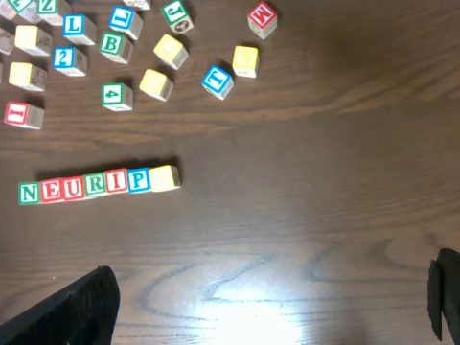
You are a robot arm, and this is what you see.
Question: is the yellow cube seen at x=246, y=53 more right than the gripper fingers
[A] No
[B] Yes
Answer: A

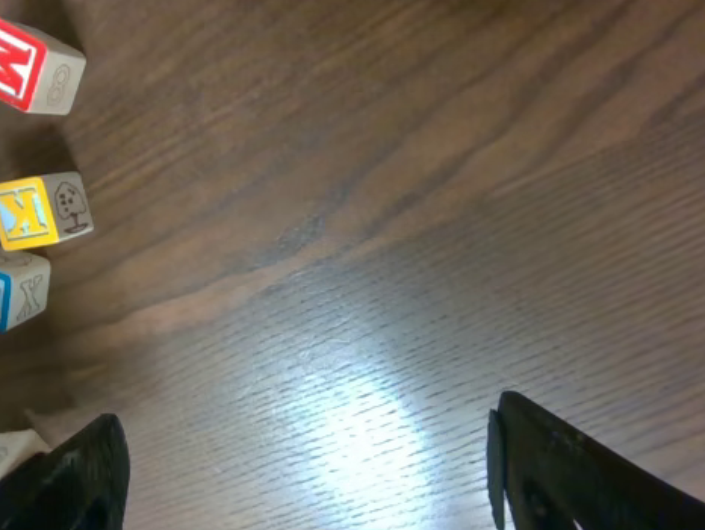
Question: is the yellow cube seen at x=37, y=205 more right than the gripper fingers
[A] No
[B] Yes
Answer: A

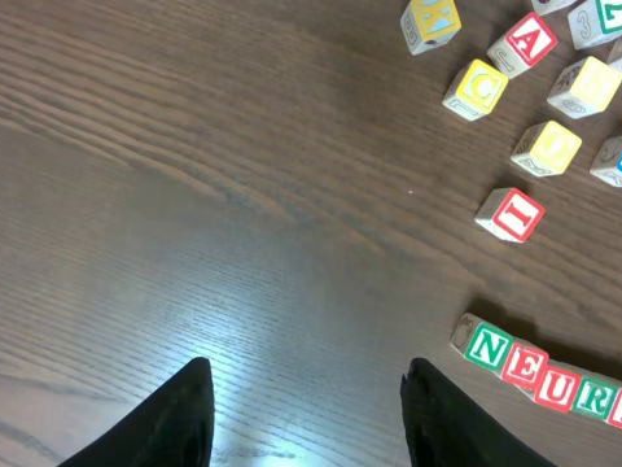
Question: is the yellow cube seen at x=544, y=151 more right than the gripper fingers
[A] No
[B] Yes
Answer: B

